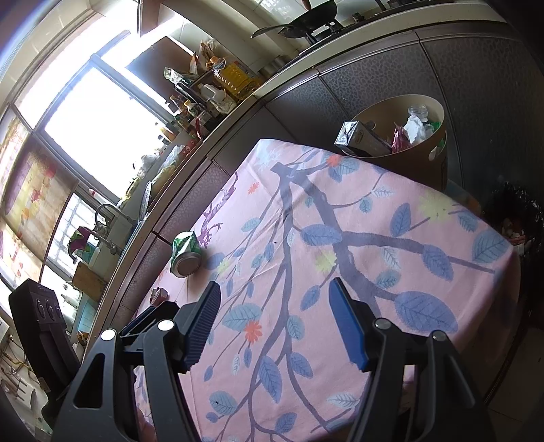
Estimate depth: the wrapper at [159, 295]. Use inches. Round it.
About 17 in.
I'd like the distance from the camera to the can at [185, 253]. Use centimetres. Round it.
About 36 cm.
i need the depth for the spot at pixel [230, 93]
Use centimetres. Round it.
About 103 cm.
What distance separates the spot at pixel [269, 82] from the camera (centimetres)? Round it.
About 69 cm.
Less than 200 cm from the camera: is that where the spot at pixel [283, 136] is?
Yes.
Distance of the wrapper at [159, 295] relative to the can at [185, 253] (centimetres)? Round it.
About 18 cm.
